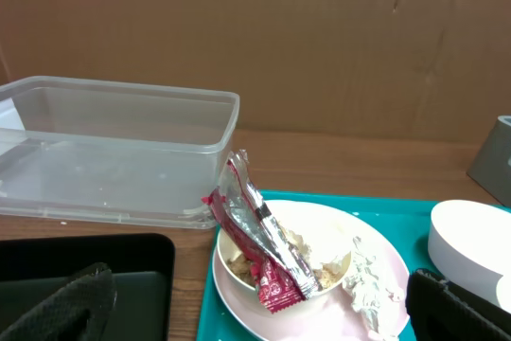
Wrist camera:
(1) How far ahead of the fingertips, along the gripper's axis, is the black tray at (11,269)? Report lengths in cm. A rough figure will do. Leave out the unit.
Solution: 13
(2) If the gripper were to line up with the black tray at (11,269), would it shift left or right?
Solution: left
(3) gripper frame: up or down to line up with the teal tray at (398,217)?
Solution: down
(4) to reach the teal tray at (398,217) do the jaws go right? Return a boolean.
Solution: true
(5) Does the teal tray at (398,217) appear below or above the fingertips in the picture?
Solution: above
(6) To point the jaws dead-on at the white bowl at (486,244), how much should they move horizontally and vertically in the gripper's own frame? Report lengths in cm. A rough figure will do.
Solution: 25 to the right, 15 down
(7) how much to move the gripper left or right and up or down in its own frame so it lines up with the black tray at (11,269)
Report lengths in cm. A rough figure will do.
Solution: 22 to the left, 12 down
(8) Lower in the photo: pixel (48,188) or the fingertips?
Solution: the fingertips
